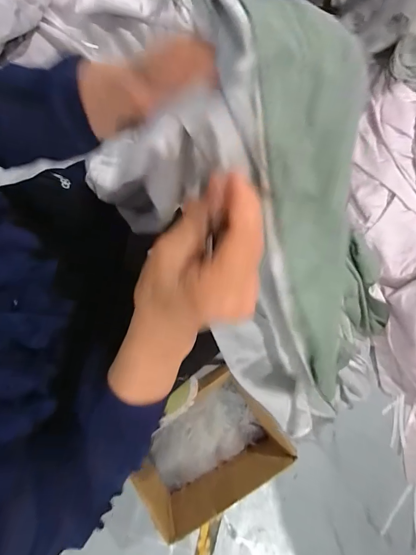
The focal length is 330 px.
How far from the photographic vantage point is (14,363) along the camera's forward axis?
0.255 m

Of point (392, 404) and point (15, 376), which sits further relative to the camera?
point (392, 404)

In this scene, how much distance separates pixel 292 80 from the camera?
0.198 meters

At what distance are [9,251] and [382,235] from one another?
2.749 ft

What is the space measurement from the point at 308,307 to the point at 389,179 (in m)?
0.775

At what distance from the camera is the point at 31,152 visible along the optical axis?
1.068 feet

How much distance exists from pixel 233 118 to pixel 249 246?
0.317ft

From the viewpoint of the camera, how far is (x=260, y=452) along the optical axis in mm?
811

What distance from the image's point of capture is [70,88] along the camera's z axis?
0.286m

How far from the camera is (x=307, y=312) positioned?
0.292 metres

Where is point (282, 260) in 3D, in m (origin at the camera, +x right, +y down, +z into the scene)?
(0.057, -0.015, 0.262)

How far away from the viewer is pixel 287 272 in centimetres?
26.9

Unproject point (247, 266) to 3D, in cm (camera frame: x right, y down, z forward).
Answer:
(2.2, -0.8, 19.2)

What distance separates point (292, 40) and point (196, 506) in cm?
83.3

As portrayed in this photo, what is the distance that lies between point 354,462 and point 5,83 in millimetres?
1043

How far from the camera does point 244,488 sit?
0.734m

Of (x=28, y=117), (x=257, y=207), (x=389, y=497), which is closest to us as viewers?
(x=257, y=207)

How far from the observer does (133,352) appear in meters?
0.265

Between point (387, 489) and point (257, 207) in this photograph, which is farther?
point (387, 489)

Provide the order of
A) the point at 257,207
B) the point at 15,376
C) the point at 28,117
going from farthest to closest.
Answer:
the point at 28,117, the point at 15,376, the point at 257,207

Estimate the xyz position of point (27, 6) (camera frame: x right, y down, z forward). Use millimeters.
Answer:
(-293, -440, 493)

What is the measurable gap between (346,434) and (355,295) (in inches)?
14.78

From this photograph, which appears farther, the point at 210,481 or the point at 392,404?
the point at 392,404
